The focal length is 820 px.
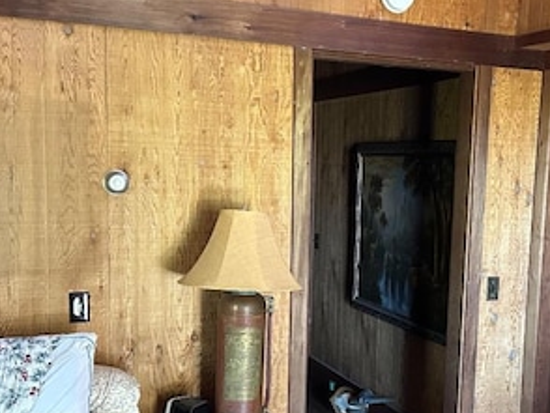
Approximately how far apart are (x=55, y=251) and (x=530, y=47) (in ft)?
7.22

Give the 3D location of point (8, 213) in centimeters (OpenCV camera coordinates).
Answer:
(-95, 4, 313)

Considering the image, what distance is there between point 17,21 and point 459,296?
2149 millimetres

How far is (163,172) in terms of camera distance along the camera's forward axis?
3.28 meters

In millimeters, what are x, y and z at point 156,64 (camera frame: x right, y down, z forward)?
(-436, -528, 3261)

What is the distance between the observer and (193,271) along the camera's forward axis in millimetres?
3021

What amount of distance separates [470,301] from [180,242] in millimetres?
1380

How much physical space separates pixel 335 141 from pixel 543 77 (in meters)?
2.18

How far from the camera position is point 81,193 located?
320cm

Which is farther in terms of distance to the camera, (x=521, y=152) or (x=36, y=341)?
(x=521, y=152)

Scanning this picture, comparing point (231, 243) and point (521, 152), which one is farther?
point (521, 152)

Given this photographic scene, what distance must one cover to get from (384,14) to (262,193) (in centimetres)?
92

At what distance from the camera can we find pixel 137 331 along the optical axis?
326 centimetres

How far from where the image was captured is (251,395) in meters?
3.02

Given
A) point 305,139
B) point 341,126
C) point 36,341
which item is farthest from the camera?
point 341,126

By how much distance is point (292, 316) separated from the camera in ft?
11.3

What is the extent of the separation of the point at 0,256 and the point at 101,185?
1.43 feet

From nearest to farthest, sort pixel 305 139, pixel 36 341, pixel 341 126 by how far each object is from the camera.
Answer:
pixel 36 341 → pixel 305 139 → pixel 341 126

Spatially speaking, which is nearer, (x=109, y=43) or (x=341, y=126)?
(x=109, y=43)

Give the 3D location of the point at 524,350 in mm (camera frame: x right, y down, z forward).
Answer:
(1202, 692, 3821)

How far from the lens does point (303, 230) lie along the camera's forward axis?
11.4ft

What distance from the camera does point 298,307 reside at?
3456mm

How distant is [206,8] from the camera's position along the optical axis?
329 cm
